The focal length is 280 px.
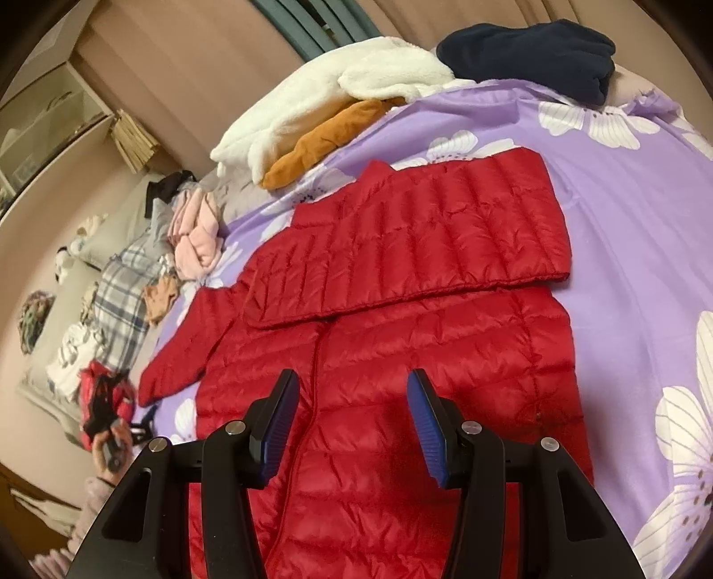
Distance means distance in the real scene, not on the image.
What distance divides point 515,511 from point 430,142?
0.48 meters

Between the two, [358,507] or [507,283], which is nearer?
[358,507]

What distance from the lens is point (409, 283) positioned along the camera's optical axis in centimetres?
21.5

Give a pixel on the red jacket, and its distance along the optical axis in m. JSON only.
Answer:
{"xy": [401, 347], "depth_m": 0.197}

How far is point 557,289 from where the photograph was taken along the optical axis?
0.17 meters

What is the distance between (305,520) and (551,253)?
24.7cm

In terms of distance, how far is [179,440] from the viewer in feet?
1.08

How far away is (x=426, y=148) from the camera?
1.304 feet

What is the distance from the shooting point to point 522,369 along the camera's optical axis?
0.14 meters

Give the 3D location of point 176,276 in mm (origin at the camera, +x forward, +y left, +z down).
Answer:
(748, 579, -97)

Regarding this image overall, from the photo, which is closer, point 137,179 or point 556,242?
point 556,242

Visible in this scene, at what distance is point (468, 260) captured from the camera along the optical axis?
19.2cm

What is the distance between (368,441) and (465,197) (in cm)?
21.9

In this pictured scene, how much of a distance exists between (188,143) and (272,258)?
1.48 metres

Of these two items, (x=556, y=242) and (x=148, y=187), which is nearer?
(x=556, y=242)

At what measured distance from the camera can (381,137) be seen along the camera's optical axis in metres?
0.41

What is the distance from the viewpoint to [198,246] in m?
0.65

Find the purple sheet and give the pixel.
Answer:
[633, 232]

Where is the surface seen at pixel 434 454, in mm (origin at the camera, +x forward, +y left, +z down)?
(75, -24, 46)
